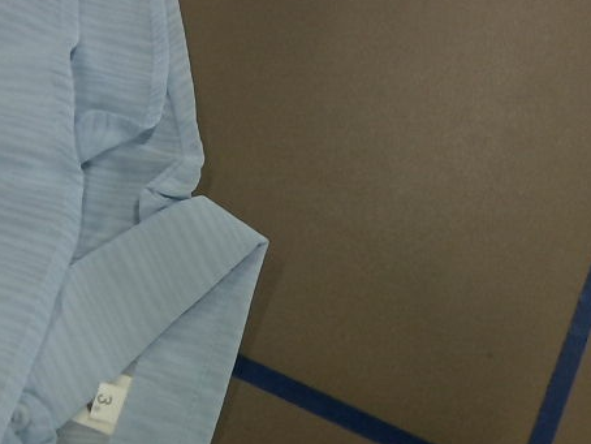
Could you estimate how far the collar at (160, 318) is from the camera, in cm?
25.8
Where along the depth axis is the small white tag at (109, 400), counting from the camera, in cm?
25.1
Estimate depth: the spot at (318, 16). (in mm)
301
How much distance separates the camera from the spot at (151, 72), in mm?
287
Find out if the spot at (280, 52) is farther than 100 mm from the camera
Yes.
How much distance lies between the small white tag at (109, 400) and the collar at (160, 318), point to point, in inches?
1.6
